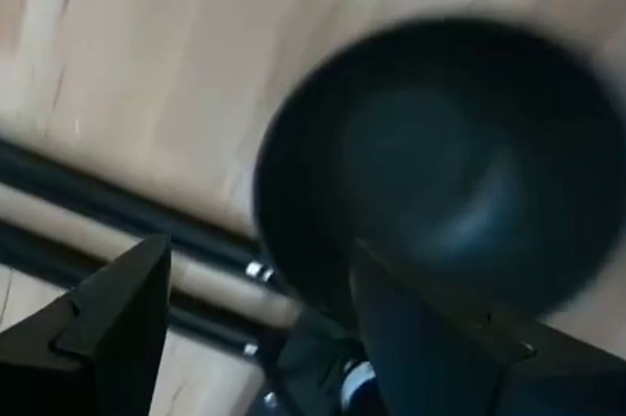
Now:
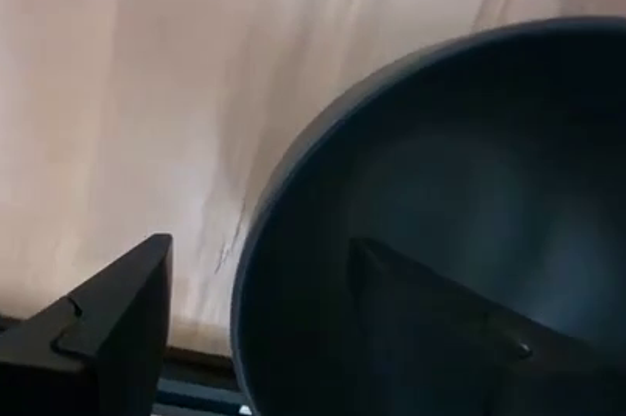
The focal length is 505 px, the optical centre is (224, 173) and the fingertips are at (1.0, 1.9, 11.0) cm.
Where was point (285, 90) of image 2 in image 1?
[319, 46]
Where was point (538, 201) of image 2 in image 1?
[483, 147]
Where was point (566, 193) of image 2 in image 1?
[499, 141]
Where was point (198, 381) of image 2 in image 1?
[226, 242]
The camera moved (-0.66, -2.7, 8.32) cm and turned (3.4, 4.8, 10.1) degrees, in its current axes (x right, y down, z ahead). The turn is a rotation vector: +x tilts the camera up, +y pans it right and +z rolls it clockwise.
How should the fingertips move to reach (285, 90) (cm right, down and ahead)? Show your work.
In image 1: (319, 46)
Lens distortion: small
Corrected for the turn = (319, 46) rotated by (-3.4, -4.8, -10.1) degrees = (255, 68)
Disparity in x = 255 - 285 = -30 px
Pixels from centre = 255 - 224 = 31 px
Depth = (focal length * move right - pixels from centre * move ahead) / disparity = (505 * (-0.66) - 31 * 8.32) / (-30) = (-333.3 - 257.92) / (-30) = -591.22 / (-30) = 19.7 cm
Right of the camera = (x - centre x) * depth / focal length = (285 - 224) * 19.7 / 505 = 2.4 cm
Down from the camera = (y - centre y) * depth / focal length = (90 - 173) * 19.7 / 505 = -3.2 cm
From the fingertips = (right, down, depth) - fingertips = (2.4, -3.2, 19.7) - (1.0, 1.9, 11.0) = (1.4, -5.1, 8.7) cm
Between the fingers? no
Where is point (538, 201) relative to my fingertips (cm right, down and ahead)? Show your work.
In image 1: (483, 147)
Lens distortion: small
Corrected for the turn = (483, 147) rotated by (-3.4, -4.8, -10.1) degrees = (425, 138)
Disparity in x = 425 - 538 = -113 px
Pixels from centre = 425 - 224 = 201 px
Depth = (focal length * move right - pixels from centre * move ahead) / disparity = (505 * (-0.66) - 201 * 8.32) / (-113) = (-333.3 - 1672.32) / (-113) = -2005.62 / (-113) = 17.7 cm
Right of the camera = (x - centre x) * depth / focal length = (538 - 224) * 17.7 / 505 = 11.0 cm
Down from the camera = (y - centre y) * depth / focal length = (201 - 173) * 17.7 / 505 = 1.0 cm
From the fingertips = (right, down, depth) - fingertips = (11.0, 1.0, 17.7) - (1.0, 1.9, 11.0) = (10.0, -0.9, 6.7) cm
Between the fingers? no
